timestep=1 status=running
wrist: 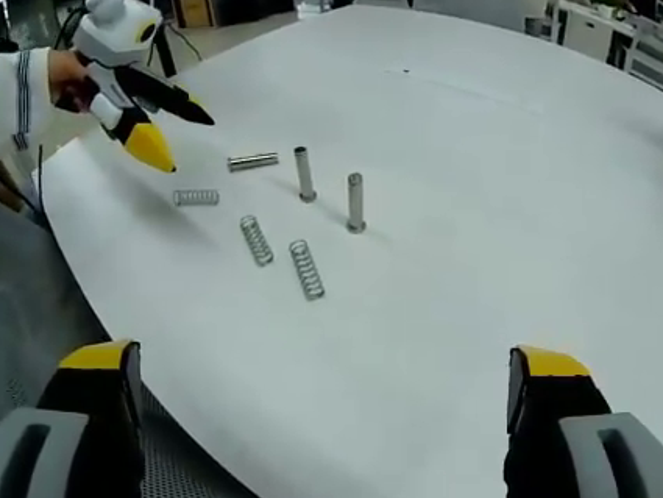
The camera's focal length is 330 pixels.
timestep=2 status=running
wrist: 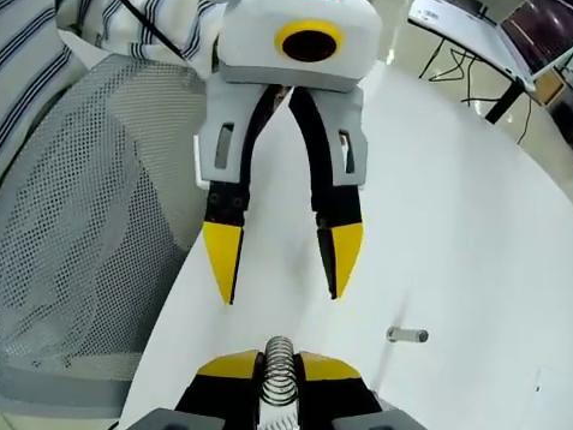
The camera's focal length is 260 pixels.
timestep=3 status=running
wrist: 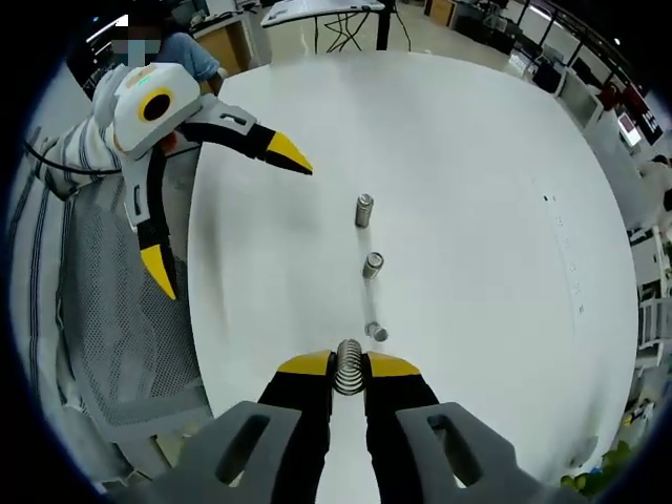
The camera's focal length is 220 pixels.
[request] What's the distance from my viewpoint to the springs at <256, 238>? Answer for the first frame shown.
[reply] 289 millimeters
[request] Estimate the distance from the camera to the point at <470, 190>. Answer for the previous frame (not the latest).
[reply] 310 millimeters
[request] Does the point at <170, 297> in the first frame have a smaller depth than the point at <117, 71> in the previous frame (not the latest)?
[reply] No
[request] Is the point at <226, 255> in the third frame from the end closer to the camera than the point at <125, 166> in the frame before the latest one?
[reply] No
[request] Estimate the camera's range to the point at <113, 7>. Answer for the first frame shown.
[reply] 182 millimeters
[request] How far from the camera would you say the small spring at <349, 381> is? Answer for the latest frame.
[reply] 99 millimeters
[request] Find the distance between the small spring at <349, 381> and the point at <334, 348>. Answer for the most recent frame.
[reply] 127 millimeters
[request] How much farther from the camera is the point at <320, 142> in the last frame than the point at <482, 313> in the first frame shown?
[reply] 52 millimeters
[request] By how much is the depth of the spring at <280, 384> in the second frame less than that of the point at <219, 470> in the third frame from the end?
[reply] 93 millimeters
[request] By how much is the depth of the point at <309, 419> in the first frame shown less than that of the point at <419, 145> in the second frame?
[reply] 133 millimeters
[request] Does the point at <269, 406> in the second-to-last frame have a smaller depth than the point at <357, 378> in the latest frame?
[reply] No
